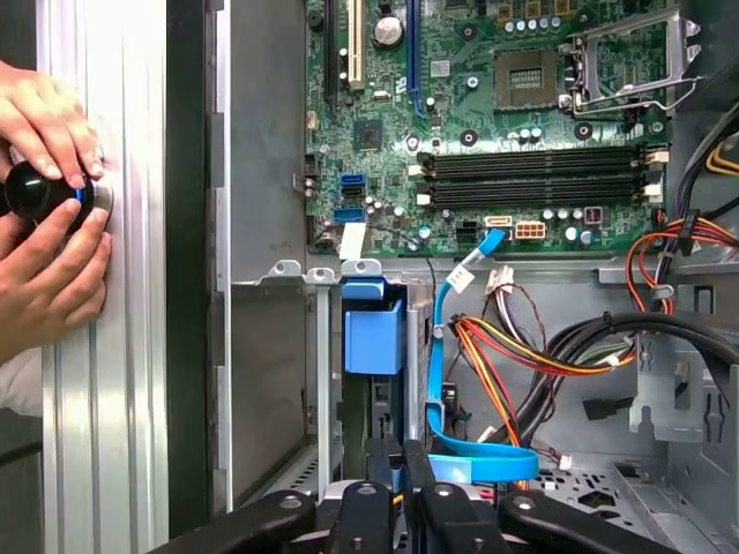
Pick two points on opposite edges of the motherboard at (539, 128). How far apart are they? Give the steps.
Actual size ≈ 24.1 cm
Edges: (306, 128), (666, 128)
Size in the image = 666 - 306 = 360 px
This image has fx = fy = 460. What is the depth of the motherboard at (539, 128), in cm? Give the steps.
Depth = focal length * actual size / size in the image = 460 * 24.1 / 360 = 30.8 cm
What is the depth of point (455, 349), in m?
0.330
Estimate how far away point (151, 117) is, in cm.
39.4
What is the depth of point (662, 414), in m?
0.253
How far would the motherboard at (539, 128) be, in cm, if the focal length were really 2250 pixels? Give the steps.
Depth = focal length * actual size / size in the image = 2250 * 24.1 / 360 = 150.6 cm
